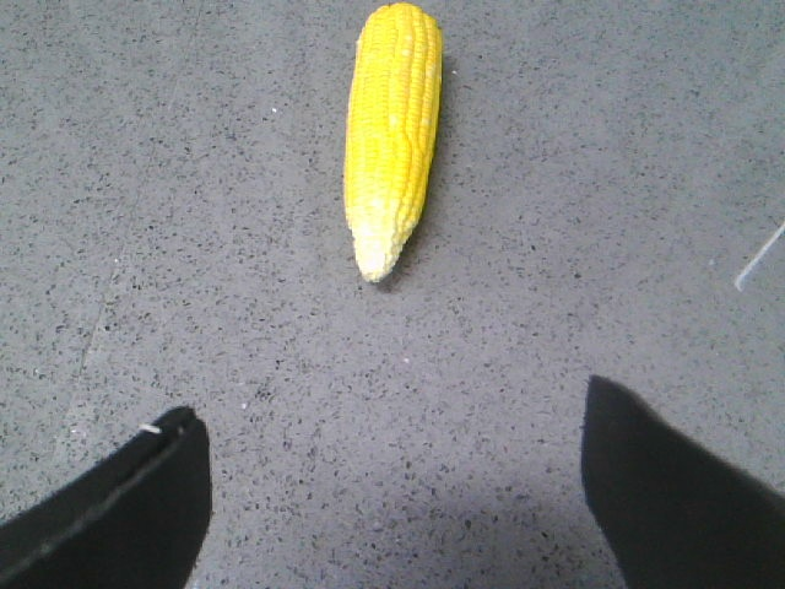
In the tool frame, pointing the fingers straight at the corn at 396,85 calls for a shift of 0.001 m left and 0.055 m up.
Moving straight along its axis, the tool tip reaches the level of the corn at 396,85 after 0.243 m.
